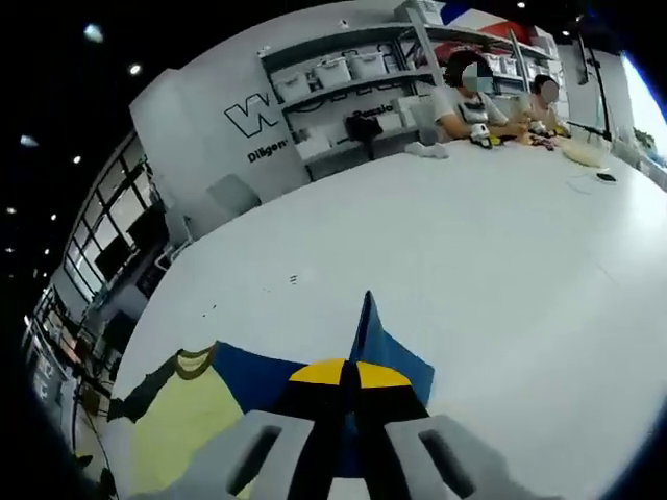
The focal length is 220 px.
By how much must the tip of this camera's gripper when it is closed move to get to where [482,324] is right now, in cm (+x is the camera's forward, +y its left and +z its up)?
(8.4, -14.5, -1.7)

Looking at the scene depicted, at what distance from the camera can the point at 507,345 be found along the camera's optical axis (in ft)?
0.586

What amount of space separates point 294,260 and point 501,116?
4.068 feet

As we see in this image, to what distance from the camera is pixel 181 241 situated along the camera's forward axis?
161.2 cm

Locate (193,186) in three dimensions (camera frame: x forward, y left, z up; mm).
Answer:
(1964, 1745, 854)

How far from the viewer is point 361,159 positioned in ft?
7.321

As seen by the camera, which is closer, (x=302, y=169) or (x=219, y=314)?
(x=219, y=314)

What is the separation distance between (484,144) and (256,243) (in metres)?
0.883

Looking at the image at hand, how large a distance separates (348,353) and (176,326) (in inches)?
17.83

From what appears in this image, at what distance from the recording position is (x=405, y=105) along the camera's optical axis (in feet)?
5.269

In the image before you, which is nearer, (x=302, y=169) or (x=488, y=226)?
(x=488, y=226)

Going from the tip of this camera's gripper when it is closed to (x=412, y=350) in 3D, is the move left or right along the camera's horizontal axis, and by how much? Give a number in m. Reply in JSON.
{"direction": "right", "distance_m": 0.062}

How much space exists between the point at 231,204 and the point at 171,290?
120.7 cm

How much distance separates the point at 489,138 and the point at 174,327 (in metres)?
1.179

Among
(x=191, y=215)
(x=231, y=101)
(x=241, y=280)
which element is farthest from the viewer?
(x=191, y=215)

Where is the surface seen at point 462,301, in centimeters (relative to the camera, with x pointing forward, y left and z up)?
(24.5, -14.5, -5.0)

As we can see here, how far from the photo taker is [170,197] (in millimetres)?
1768

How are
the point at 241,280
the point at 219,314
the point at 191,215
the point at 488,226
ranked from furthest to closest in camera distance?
the point at 191,215 → the point at 241,280 → the point at 219,314 → the point at 488,226

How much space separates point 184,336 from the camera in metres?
0.365

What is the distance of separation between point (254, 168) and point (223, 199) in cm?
85.8

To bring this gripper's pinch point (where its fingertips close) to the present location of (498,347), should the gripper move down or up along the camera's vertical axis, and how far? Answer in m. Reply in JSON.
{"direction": "down", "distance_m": 0.037}

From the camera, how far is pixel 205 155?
1.886 m

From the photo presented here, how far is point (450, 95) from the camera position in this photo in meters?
0.799

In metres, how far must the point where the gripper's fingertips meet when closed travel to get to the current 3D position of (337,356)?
0.136

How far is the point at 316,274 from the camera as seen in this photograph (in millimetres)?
385

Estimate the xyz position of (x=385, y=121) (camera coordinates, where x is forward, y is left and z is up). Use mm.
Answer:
(1737, -365, 1317)

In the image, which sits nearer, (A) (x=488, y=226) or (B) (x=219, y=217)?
(A) (x=488, y=226)
